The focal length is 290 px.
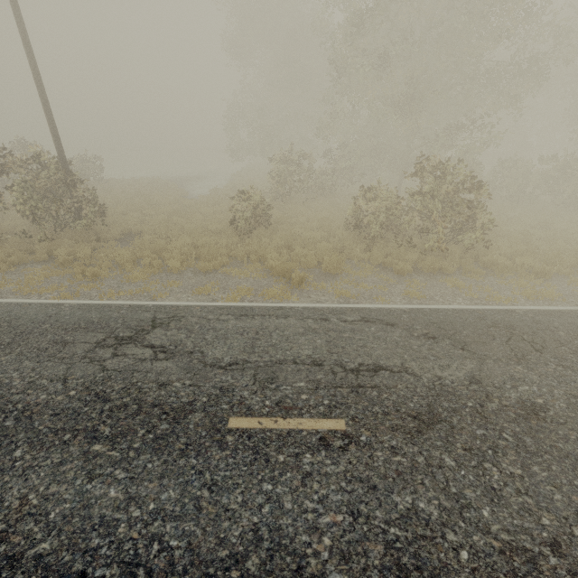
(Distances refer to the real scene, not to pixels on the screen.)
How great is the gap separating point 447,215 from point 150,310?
10.0 metres

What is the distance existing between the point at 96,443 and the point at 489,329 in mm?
7821

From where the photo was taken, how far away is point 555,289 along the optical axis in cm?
880

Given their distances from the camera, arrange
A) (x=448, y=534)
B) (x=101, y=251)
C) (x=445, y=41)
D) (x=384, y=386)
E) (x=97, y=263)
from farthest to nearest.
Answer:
(x=445, y=41) > (x=101, y=251) > (x=97, y=263) > (x=384, y=386) > (x=448, y=534)

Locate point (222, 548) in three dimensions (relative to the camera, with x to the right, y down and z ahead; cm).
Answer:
(-70, 276, 307)

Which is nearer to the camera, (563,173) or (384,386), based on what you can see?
(384,386)

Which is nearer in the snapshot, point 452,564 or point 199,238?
point 452,564

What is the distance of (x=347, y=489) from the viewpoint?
11.7 ft

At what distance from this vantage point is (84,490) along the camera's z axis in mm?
3545

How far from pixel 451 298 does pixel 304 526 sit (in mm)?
7111

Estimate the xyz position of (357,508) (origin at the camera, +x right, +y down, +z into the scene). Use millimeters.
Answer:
(802, 2577, 3400)

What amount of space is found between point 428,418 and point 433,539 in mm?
1604

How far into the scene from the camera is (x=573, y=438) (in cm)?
418

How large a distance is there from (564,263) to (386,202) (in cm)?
636

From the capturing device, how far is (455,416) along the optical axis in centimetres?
448

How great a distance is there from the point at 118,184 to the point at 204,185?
7.00m

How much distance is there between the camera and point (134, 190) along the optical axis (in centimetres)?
2175

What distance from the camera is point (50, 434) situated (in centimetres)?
418

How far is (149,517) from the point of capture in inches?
130

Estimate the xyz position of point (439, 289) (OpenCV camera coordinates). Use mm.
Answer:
(4553, 14, 8750)

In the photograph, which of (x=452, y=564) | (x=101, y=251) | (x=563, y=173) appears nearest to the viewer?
(x=452, y=564)

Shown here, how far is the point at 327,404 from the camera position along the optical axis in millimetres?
4684

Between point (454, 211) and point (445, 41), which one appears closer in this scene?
point (454, 211)
